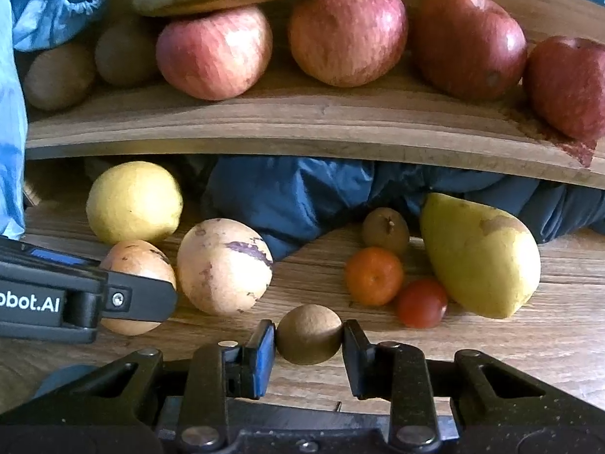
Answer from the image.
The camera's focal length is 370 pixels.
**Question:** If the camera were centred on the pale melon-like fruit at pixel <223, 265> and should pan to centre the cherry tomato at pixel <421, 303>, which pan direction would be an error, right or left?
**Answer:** left

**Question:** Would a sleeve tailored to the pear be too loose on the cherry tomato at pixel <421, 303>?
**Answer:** yes

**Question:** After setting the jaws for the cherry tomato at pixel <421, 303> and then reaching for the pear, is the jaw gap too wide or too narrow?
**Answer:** too narrow

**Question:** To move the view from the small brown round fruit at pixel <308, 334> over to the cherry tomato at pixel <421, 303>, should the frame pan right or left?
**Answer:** right

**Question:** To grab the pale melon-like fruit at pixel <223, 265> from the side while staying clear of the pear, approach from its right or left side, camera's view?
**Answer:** left

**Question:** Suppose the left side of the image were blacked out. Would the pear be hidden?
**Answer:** no

